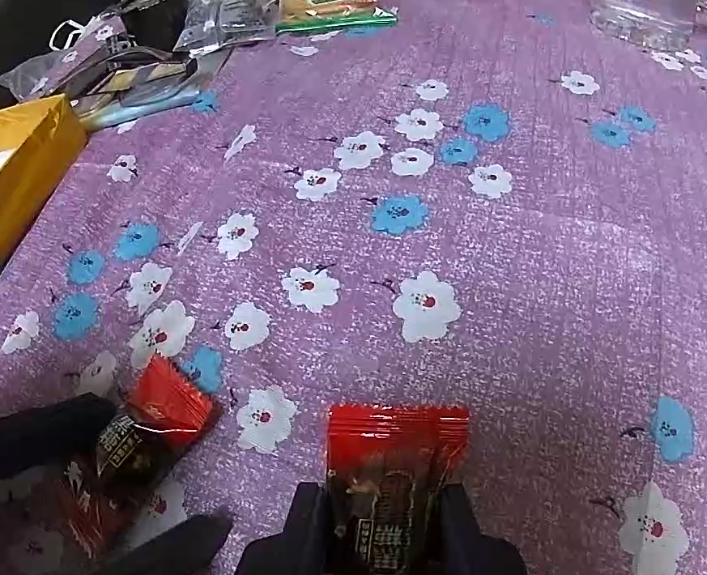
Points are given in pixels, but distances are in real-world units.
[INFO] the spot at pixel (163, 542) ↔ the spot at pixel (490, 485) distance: 9 cm
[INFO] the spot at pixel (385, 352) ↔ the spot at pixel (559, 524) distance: 7 cm
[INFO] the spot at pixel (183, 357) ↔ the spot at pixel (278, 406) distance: 4 cm
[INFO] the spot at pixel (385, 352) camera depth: 15 cm
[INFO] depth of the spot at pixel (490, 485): 12 cm
